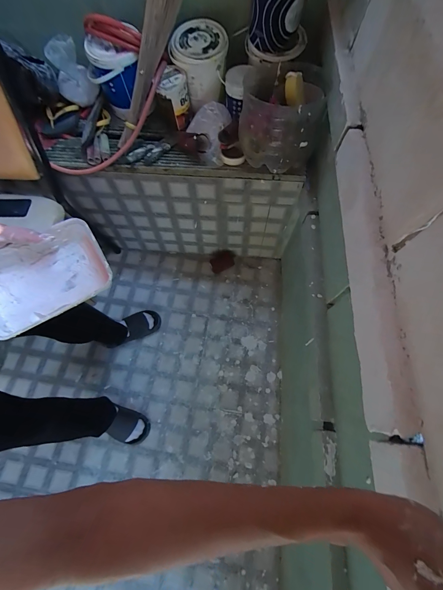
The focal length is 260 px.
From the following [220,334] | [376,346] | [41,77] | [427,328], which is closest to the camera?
[427,328]

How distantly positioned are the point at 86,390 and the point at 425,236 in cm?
125.8

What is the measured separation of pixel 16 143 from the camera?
755 millimetres

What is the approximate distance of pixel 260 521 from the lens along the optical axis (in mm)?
226

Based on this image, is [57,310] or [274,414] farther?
[274,414]

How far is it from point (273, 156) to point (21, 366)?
1315mm

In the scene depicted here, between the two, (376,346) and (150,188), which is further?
(150,188)

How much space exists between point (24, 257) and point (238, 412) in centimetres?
97.9

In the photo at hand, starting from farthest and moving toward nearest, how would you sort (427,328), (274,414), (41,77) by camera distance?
(274,414), (41,77), (427,328)

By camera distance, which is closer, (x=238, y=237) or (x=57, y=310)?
(x=57, y=310)

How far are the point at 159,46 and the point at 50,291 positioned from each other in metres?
0.853

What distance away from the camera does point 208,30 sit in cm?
79.6

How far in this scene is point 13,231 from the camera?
0.336m

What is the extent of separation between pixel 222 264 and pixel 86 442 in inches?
37.77

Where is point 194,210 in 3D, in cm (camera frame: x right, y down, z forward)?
(-10.8, -34.2, 104.9)

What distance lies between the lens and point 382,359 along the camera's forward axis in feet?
1.375

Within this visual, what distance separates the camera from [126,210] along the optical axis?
107.4 centimetres

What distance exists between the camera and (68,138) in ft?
2.996

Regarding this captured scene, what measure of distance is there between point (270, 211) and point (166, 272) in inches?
23.48

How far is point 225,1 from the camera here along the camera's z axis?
2.708 feet

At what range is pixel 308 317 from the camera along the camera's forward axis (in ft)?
3.834

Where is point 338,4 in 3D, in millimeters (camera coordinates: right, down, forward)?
(327, -815, 730)

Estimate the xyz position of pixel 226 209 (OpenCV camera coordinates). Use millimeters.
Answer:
(21, -339, 1034)
